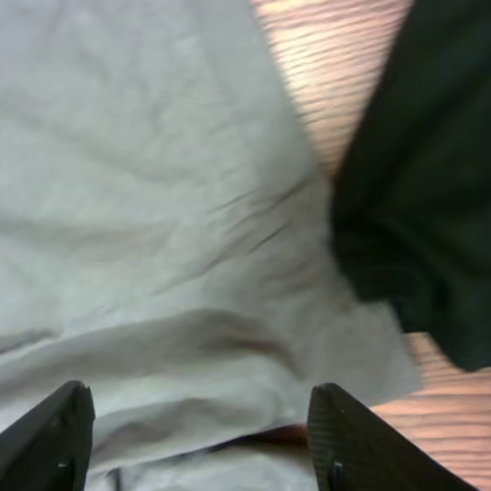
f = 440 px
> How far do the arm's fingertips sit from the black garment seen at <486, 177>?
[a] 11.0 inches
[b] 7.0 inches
b
